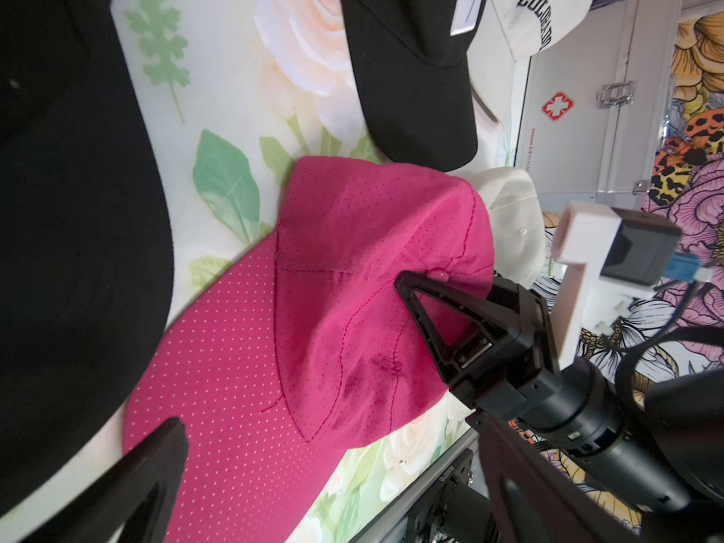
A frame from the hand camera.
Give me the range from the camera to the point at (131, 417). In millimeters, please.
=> 124 mm
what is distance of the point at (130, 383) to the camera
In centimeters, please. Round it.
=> 12 cm
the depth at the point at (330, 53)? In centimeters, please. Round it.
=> 18 cm
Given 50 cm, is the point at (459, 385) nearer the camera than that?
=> yes
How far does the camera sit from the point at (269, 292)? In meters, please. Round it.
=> 0.17 m
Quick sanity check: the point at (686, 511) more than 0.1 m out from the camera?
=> yes
